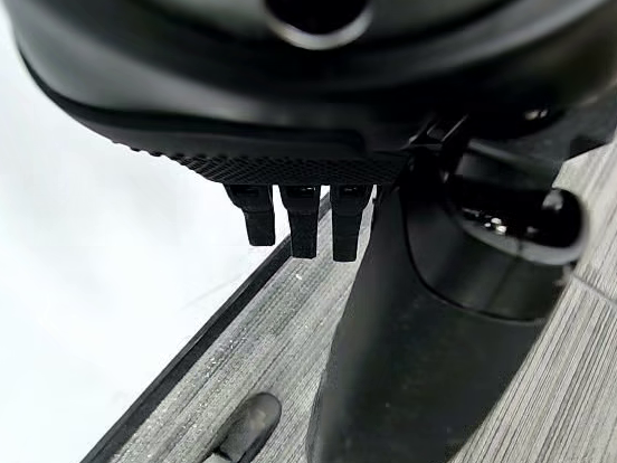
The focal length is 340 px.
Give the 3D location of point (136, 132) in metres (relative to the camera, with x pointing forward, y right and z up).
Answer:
(0.062, -0.029, 0.017)

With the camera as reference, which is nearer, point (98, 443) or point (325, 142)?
point (325, 142)

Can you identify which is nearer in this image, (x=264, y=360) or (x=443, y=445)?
(x=443, y=445)

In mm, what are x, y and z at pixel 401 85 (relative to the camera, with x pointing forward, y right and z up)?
(49, 14, 21)

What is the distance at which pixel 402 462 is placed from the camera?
0.084 meters

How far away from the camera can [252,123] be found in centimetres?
5.7

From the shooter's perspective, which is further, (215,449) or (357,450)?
(215,449)

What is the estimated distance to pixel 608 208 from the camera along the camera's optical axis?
2.460ft

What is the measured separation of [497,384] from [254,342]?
1.919ft

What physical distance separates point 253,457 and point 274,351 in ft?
0.531

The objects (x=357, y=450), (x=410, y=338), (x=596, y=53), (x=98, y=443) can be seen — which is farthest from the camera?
(x=98, y=443)

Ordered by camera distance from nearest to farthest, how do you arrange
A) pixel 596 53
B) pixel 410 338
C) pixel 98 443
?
pixel 596 53
pixel 410 338
pixel 98 443

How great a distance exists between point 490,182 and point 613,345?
2.784 feet

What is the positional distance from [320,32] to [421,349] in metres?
0.058

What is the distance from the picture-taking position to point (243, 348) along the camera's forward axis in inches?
23.89

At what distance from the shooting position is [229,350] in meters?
0.606

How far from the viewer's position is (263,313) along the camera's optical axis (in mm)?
631

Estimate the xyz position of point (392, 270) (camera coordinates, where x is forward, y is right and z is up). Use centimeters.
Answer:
(6.8, 1.7, -0.8)

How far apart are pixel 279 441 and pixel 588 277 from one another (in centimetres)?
70.3

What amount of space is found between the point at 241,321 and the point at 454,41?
62.6cm

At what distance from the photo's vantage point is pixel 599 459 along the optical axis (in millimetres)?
553

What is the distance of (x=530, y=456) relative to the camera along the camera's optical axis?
0.554 metres

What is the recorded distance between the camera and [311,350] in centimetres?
60.8
